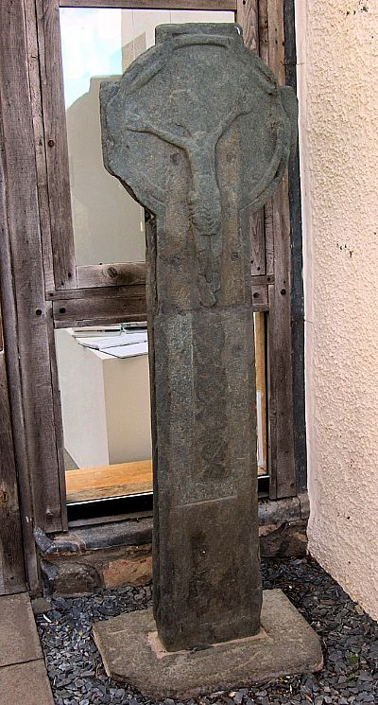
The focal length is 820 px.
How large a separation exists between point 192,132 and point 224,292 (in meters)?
0.49

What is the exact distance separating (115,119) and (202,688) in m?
1.78

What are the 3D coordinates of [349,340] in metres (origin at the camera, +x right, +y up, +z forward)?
(0.59, 0.05, 3.04)

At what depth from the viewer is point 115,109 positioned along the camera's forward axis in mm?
2396

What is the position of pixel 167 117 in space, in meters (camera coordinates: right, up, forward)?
(-0.06, 0.70, 2.44)

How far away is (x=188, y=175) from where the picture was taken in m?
2.47

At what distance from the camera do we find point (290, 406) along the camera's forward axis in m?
3.41

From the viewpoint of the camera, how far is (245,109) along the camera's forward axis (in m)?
2.51

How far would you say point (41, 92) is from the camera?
296 centimetres

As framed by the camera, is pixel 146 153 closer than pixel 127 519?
Yes

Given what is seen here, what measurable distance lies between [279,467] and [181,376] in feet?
3.44

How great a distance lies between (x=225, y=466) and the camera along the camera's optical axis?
2.67 metres

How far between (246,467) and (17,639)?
106cm

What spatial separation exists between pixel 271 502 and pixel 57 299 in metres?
1.24

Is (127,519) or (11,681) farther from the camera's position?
(127,519)

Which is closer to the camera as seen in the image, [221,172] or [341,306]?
[221,172]

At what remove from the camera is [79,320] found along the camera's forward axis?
3.14m

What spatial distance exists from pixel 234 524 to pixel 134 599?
0.76 meters

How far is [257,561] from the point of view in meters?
2.80

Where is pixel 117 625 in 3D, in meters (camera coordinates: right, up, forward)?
(-0.25, -0.97, 2.92)

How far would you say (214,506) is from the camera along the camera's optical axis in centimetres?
269
